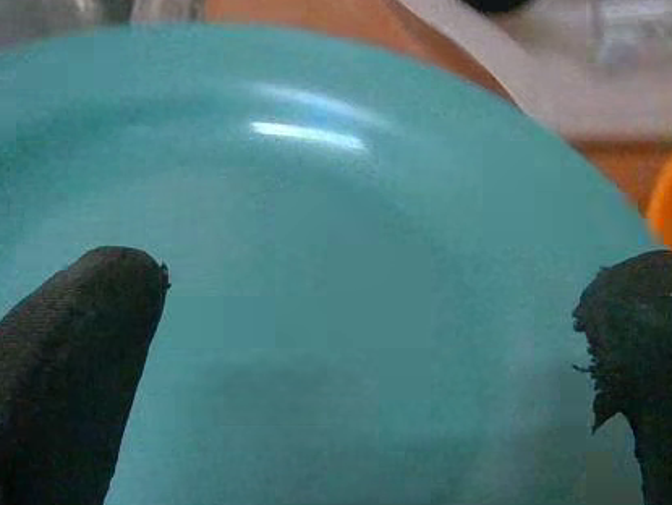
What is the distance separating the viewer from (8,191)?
0.19m

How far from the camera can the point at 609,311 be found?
0.305 ft

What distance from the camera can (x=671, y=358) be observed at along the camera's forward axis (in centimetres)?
7.9

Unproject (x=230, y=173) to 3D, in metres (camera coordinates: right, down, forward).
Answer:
(-0.034, -0.025, 0.209)

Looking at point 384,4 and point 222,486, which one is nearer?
point 222,486

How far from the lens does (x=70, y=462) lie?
0.07m

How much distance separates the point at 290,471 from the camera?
14.7 cm

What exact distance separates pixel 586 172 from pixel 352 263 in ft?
0.24

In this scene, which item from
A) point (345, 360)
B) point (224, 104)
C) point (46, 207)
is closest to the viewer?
point (345, 360)

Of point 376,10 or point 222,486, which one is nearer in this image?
point 222,486

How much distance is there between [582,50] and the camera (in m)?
0.29

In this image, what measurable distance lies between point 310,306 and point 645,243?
91 millimetres

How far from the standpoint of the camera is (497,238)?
0.617 feet

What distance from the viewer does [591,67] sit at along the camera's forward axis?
11.08 inches

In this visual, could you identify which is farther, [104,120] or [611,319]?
[104,120]

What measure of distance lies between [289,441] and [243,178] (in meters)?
0.09

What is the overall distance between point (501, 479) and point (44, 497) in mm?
102

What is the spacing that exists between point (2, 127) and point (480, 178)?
0.489ft

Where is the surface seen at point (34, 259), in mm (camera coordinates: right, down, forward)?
(-85, 2, 183)

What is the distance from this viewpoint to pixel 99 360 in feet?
0.26

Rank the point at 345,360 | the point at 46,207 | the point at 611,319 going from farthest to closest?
the point at 46,207 → the point at 345,360 → the point at 611,319

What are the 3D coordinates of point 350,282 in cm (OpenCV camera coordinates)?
(0.4, 0.8, 18.4)
